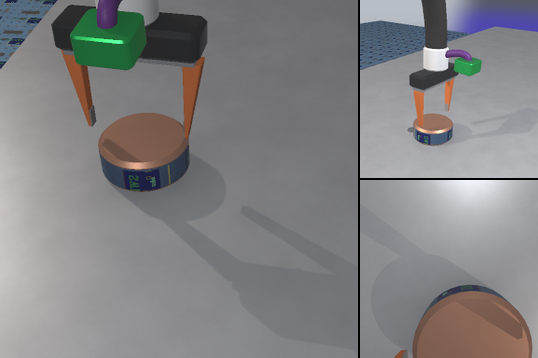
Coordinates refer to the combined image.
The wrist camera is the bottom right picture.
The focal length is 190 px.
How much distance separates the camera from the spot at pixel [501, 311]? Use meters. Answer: 0.124m
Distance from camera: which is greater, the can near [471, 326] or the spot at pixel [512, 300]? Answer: The spot at pixel [512, 300]
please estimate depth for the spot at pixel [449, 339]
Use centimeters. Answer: 12.7cm
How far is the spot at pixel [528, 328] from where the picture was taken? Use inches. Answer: 5.0in
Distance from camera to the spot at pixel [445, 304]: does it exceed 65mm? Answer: Yes
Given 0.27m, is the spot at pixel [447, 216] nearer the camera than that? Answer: Yes
